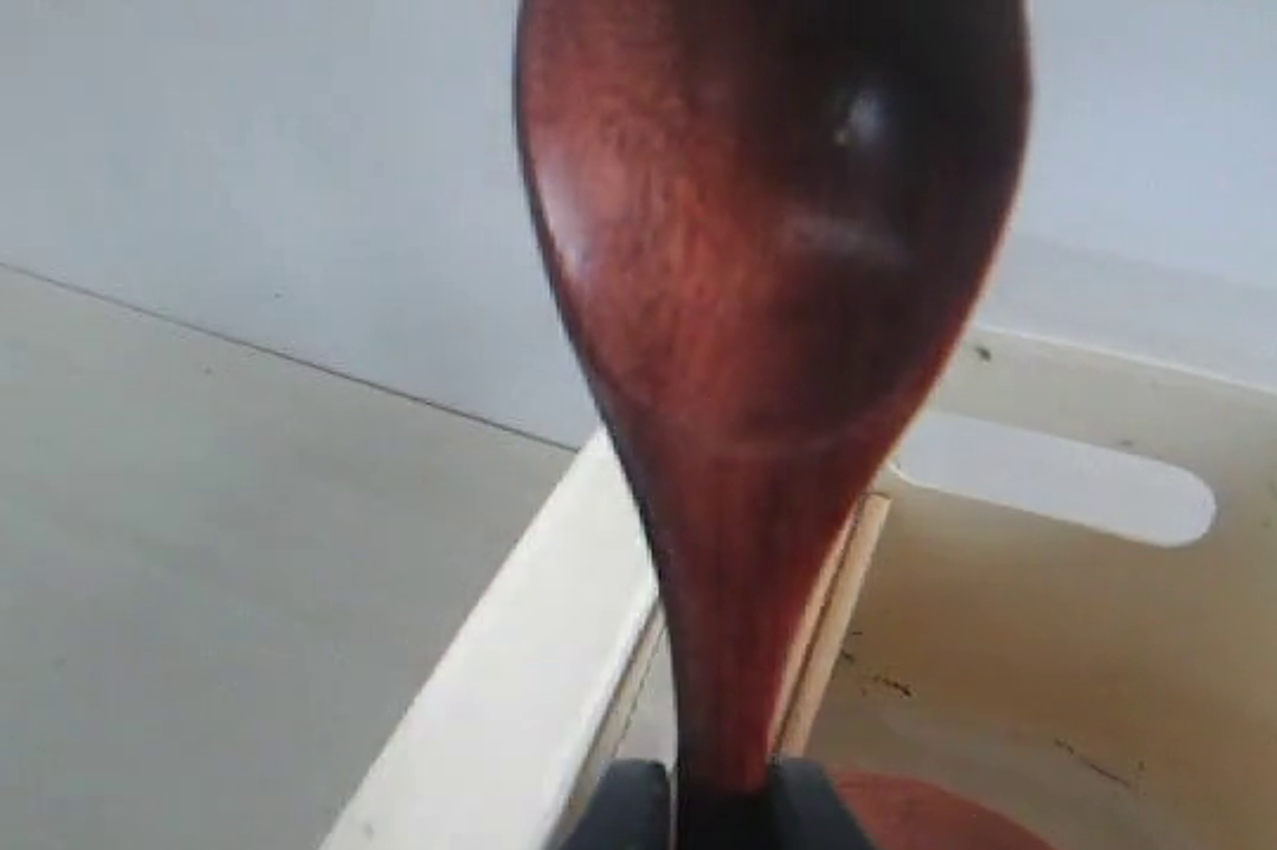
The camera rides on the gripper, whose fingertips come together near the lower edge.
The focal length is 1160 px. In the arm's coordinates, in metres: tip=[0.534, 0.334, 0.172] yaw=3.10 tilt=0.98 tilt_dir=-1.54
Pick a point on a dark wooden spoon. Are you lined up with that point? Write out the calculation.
Dark wooden spoon: pixel (761, 353)
Spot straight below the gripper: (720, 848)
Error right in the image: about 0.007 m
Error up in the image: about 0.024 m
Image right, in the arm's axes = (cos(yaw), sin(yaw)) = (cos(3.10), sin(3.10)) = (-0.999, 0.042)
Image up, in the arm's axes = (-sin(yaw), cos(yaw)) = (-0.042, -0.999)
Move = error right * image right + error up * image up = 0.007 * (-0.999, 0.042) + 0.024 * (-0.042, -0.999) = (-0.008, -0.024) m
New position = tip + move = (0.534, 0.334) + (-0.008, -0.024) = (0.526, 0.310) m
Length of the move = sqrt((-0.008)^2 + (-0.024)^2) = 0.025 m
Lined up (within 0.02 m)? 0.025 >= 0.02, so no
